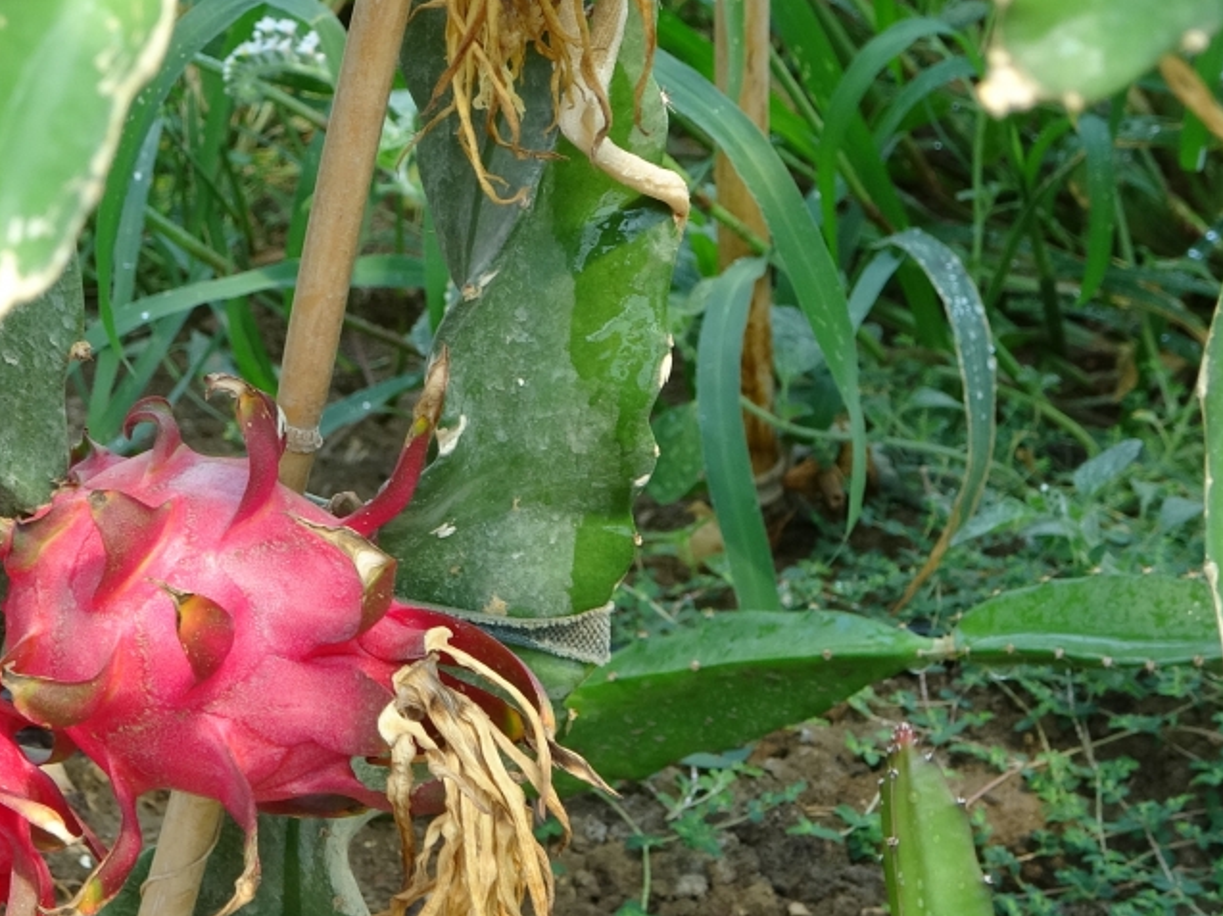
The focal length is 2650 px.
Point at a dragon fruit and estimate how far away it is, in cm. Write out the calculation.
Location: (215, 628)
Opposite edges: (8, 590), (534, 682)
Size in pixels = sqrt((534 - 8)^2 + (682 - 590)^2) = 534 px
Real size ≈ 12.7 cm
Distance from the camera = focal length * real size / size in pixels = 2650 * 12.7 / 534 = 63.0 cm
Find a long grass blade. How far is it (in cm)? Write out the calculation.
Location: (786, 239)
Opposite edges: (678, 62), (855, 523)
Size in pixels = sqrt((855 - 678)^2 + (523 - 62)^2) = 494 px
Real size ≈ 16.5 cm
Distance from the camera = focal length * real size / size in pixels = 2650 * 16.5 / 494 = 88.5 cm
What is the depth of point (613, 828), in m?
0.970
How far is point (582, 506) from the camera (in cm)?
70.0
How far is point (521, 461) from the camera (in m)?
0.702
